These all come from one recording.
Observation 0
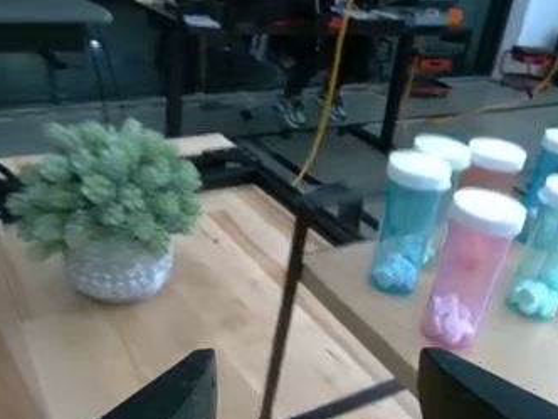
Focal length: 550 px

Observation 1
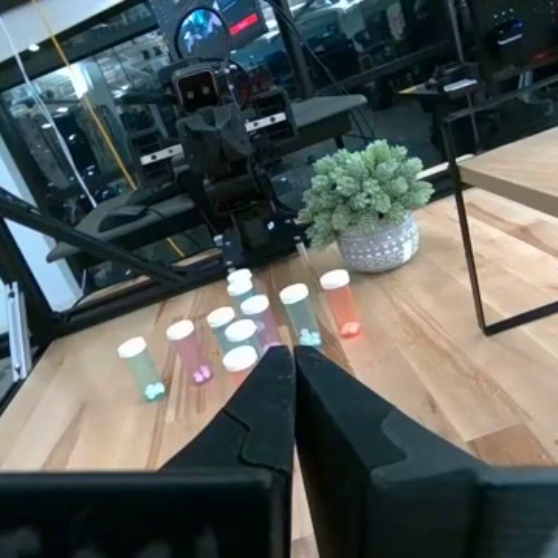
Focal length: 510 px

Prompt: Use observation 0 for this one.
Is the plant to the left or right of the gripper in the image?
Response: left

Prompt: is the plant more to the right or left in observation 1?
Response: right

